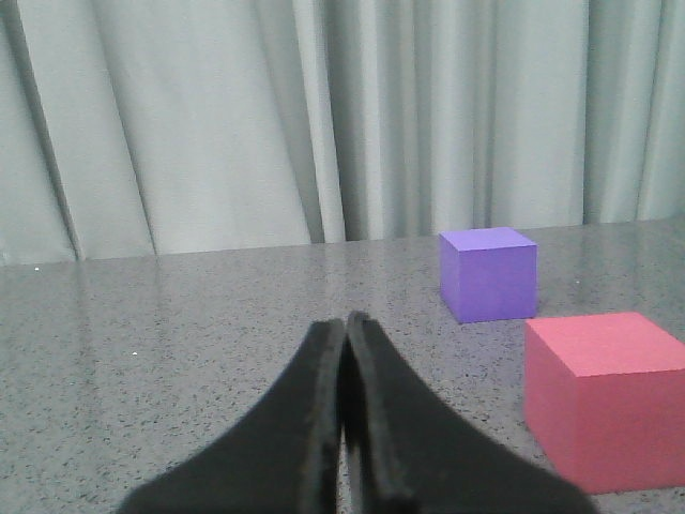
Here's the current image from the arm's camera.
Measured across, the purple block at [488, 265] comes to 7.7 cm.
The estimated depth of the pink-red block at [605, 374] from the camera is 22.0 cm.
